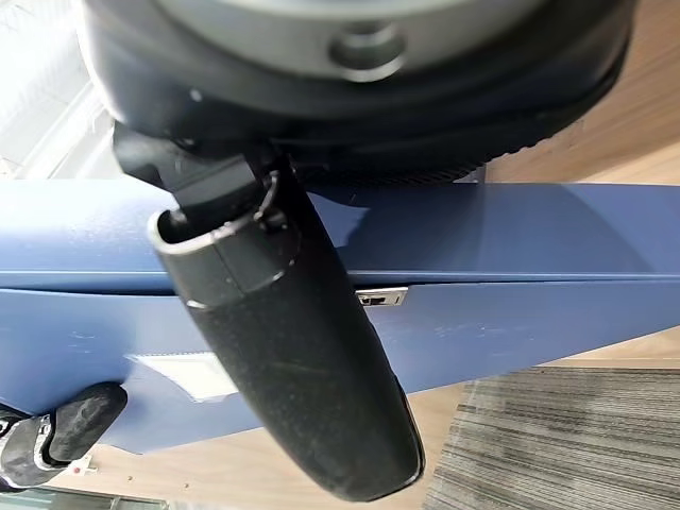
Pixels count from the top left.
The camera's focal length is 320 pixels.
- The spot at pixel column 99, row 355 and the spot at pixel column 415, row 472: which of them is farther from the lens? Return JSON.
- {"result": "spot at pixel column 99, row 355"}
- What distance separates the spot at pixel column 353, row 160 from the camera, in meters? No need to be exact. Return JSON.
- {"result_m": 0.07}
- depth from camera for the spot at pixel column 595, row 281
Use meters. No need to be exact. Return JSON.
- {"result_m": 0.10}
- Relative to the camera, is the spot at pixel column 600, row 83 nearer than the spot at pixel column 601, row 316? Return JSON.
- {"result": true}
